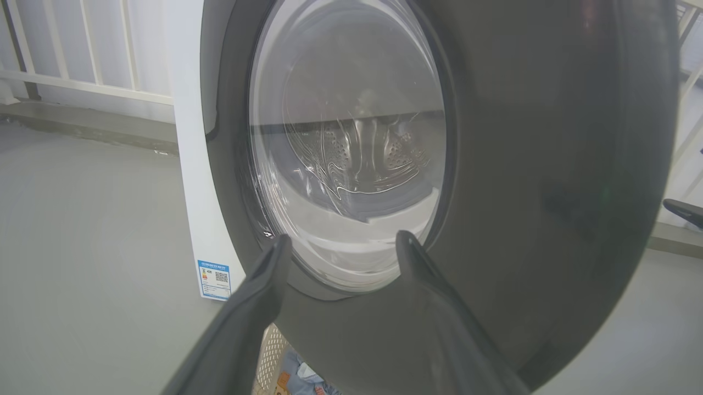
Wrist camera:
Range to the spot at (91, 288) (m)? About 0.612 m from the camera.
Range to the spot at (136, 373) (m)? About 0.480 m from the camera.
Range to the spot at (130, 49) (m)? About 1.155 m from the camera.
